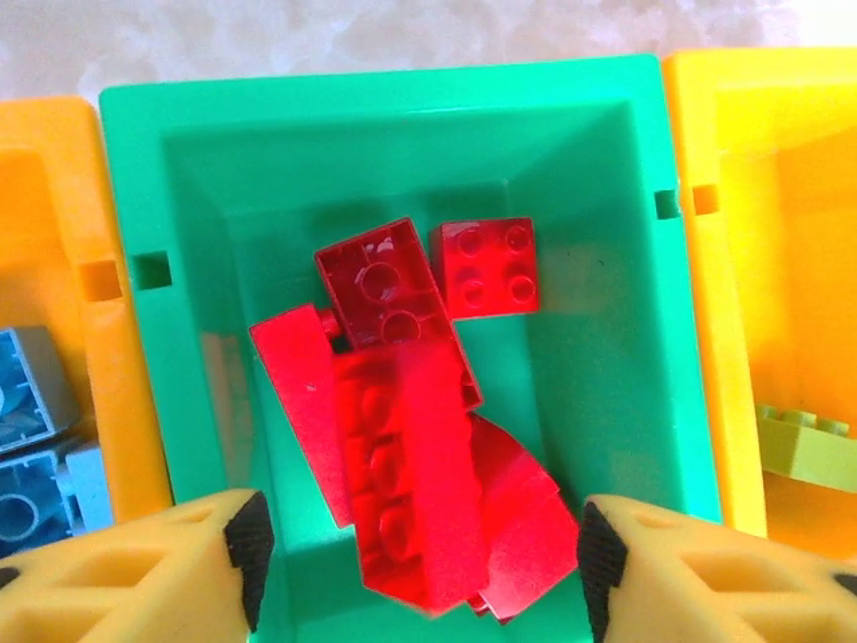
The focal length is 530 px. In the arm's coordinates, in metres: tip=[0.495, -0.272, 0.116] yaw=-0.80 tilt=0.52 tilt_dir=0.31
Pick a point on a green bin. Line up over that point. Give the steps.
Green bin: at (374, 89)
Where the gripper would land: (402, 487)
Offset right in the picture ≈ -0.007 m
Offset up in the picture ≈ 0.082 m
Picture right, in the arm's axes = (cos(yaw), sin(yaw)) = (cos(-0.80), sin(-0.80)) = (0.697, -0.717)
Picture up, in the arm's axes = (-sin(yaw), cos(yaw)) = (0.717, 0.697)
Move = offset right * picture right + offset up * picture up = -0.007 * (0.697, -0.717) + 0.082 * (0.717, 0.697) = (0.054, 0.062) m
Goal = tip + move = (0.495, -0.272) + (0.054, 0.062) = (0.549, -0.210) m
Distance to move = sqrt(0.054^2 + 0.062^2) = 0.082 m
Lined up before the move (within 0.02 m)? 0.082 >= 0.02, so no
